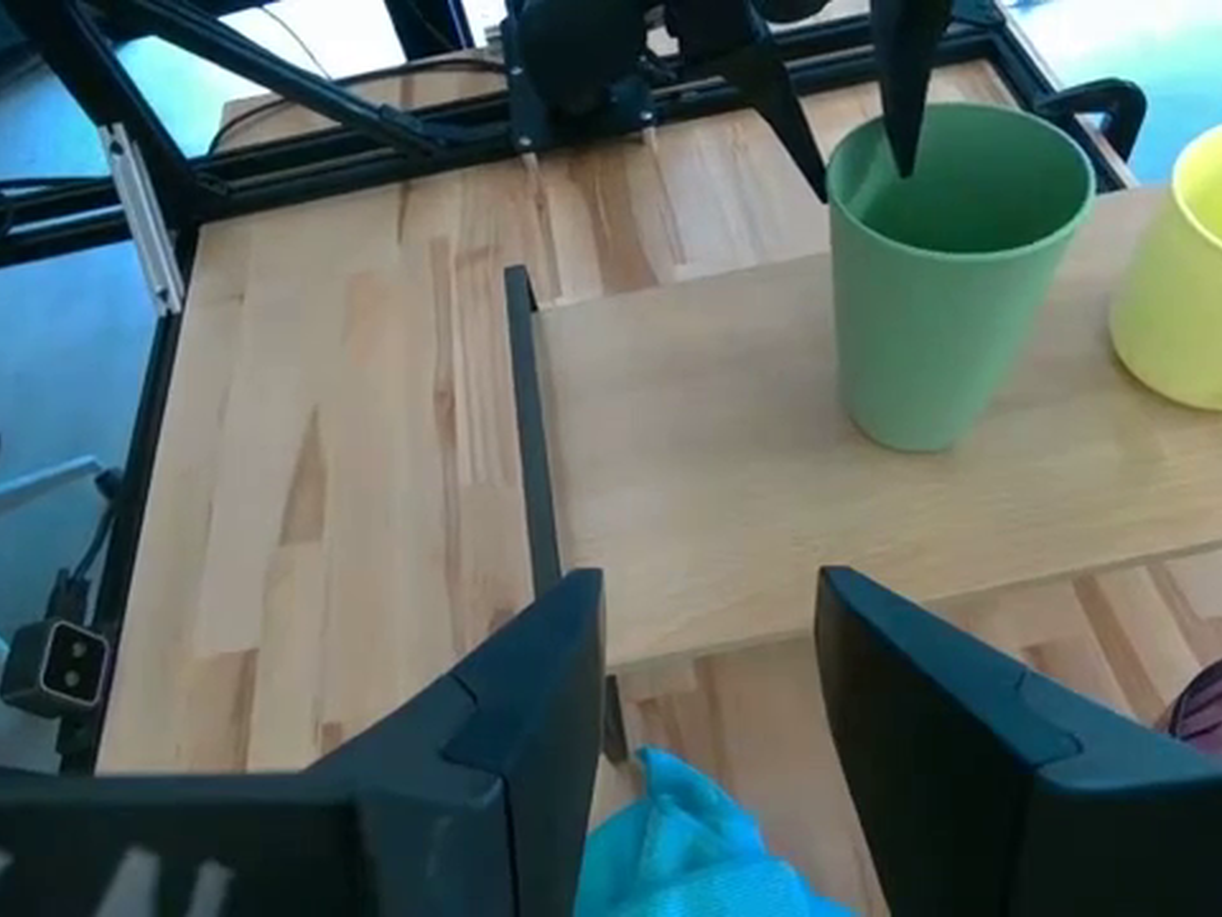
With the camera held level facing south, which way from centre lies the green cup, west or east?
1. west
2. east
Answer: 1. west
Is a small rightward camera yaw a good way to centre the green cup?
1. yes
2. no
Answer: 1. yes
